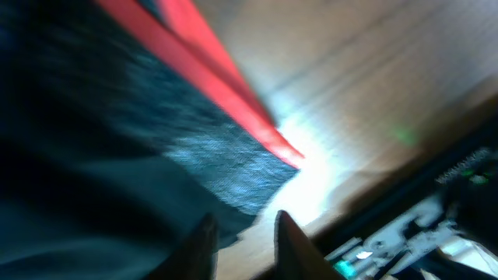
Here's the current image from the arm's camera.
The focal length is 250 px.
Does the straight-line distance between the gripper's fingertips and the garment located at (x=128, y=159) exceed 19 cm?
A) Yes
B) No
B
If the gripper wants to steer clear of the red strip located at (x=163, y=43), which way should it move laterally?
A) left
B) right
B
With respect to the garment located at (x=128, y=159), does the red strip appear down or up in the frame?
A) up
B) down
A
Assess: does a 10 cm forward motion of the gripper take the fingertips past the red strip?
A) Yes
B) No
A
